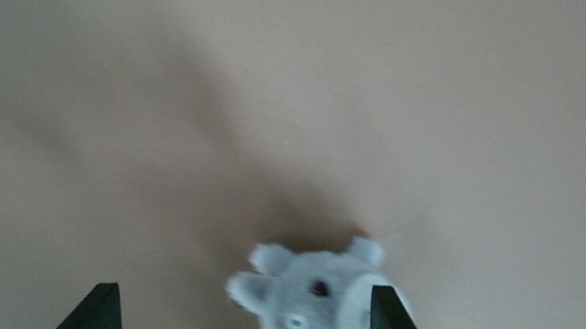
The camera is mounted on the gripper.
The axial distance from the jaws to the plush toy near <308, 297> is 4.3 centimeters.
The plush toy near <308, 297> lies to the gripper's right.
